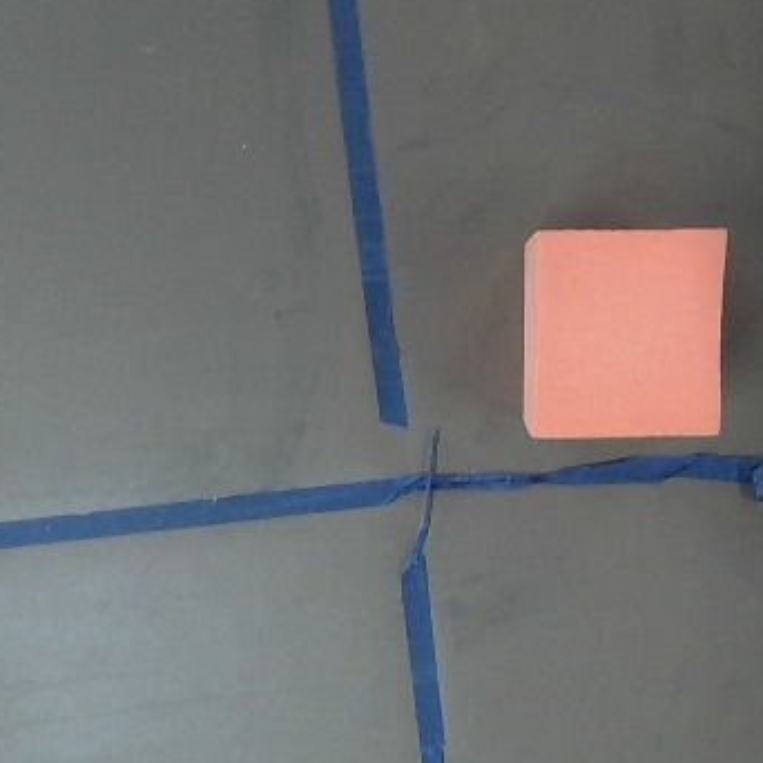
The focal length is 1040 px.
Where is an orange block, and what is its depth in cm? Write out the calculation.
Position in the image: (623, 302)
Opposite edges: (625, 230), (625, 436)
Size in the image = 436 - 230 = 206 px
True size ≈ 6.2 cm
Distance from the camera = focal length * true size / size in the image = 1040 * 6.2 / 206 = 31.3 cm
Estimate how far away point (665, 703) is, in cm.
40.7
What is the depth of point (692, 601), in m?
0.399
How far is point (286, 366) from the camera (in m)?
0.377
